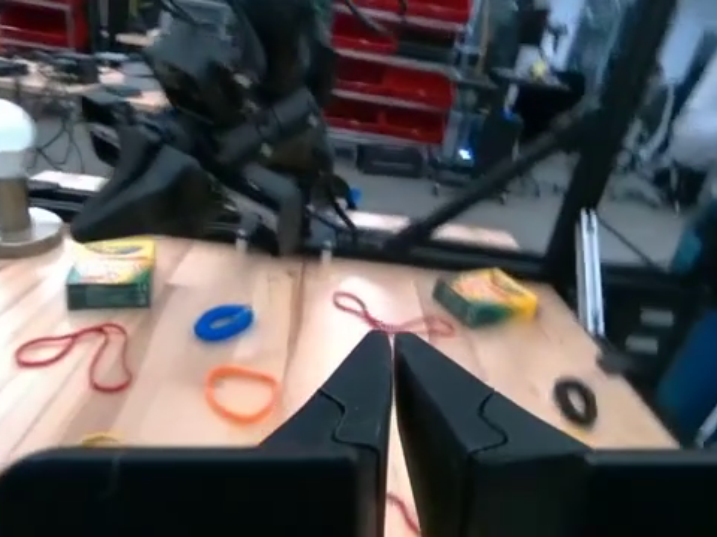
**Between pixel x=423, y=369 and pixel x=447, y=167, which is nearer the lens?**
Pixel x=423, y=369.

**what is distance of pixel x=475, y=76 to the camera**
Roughly 365 cm.

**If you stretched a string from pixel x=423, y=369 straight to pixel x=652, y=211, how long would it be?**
Roughly 486 cm.

